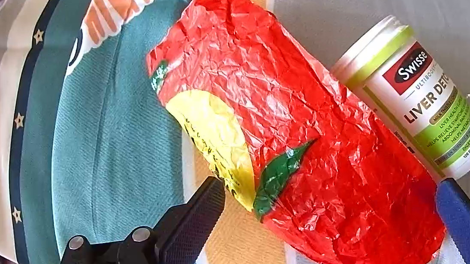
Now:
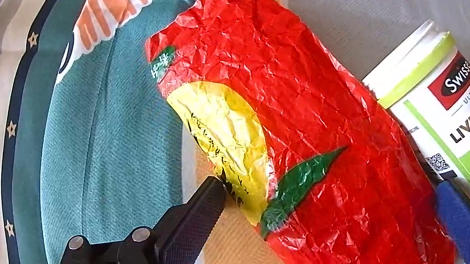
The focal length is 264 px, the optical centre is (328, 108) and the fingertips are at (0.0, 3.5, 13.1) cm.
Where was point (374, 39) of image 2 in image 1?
[350, 32]
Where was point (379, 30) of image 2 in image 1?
[355, 24]
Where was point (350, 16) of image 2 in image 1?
[330, 12]
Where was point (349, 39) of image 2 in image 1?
[327, 33]
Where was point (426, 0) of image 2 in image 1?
out of view
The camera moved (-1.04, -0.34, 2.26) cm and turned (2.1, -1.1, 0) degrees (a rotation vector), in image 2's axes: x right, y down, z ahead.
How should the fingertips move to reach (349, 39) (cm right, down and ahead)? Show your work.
Match in image 1: (327, 33)
Lens distortion: too large to triangulate
Depth by eye ≈ 15.4 cm
Right of the camera = (x − centre x) × depth ÷ focal length = (349 − 328) × 15.4 ÷ 264 = 1.2 cm
Down from the camera = (y − centre y) × depth ÷ focal length = (39 − 108) × 15.4 ÷ 264 = -4.0 cm
Offset = (right, down, depth) − fingertips = (1.2, -4.0, 15.4) − (0.0, 3.5, 13.1) = (1.2, -7.5, 2.3) cm
Between the fingers? no
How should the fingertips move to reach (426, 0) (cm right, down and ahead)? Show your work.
Match in image 1: out of view, so can't triangulate
Depth by eye ≈ 18.3 cm
Right of the camera ≈ 7.6 cm
Down from the camera ≈ -8.4 cm
Offset = (right, down, depth) − fingertips = (7.6, -8.4, 18.3) − (0.0, 3.5, 13.1) = (7.6, -11.9, 5.2) cm
Between the fingers? no
